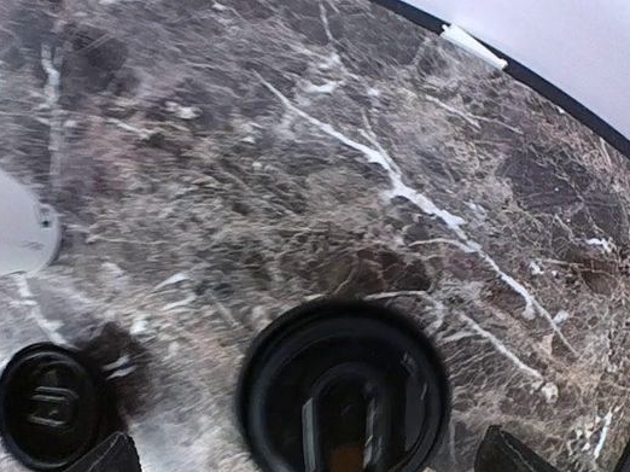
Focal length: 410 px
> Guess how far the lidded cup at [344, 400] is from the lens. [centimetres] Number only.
14.3
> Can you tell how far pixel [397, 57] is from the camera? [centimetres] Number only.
31.0
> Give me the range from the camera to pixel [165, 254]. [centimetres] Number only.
28.0
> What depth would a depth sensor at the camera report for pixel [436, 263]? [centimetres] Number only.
27.7
